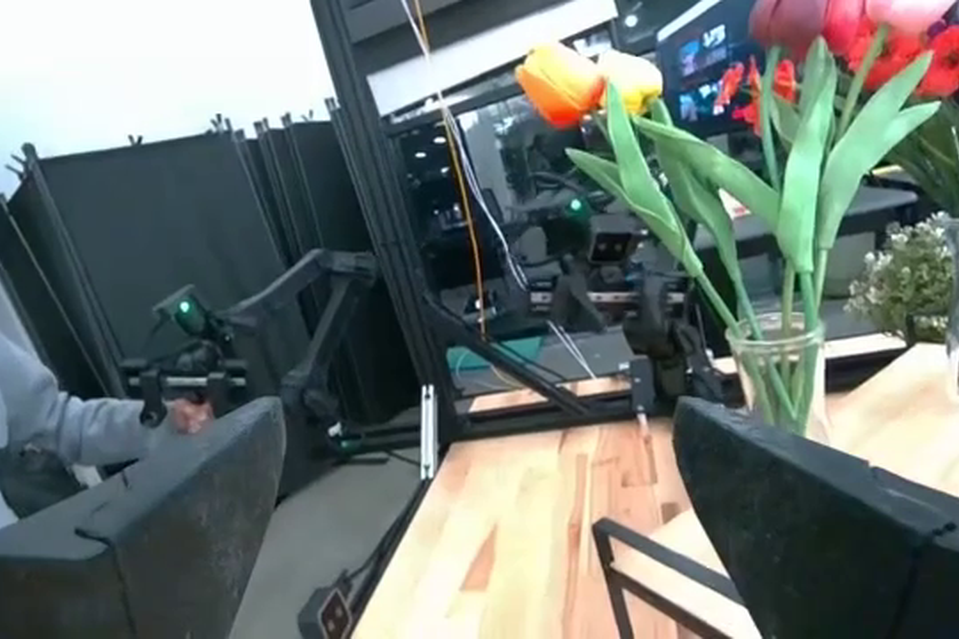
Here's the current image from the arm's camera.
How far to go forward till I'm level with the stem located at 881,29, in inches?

8.1 in

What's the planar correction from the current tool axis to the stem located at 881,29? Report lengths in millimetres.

202 mm right; 90 mm up

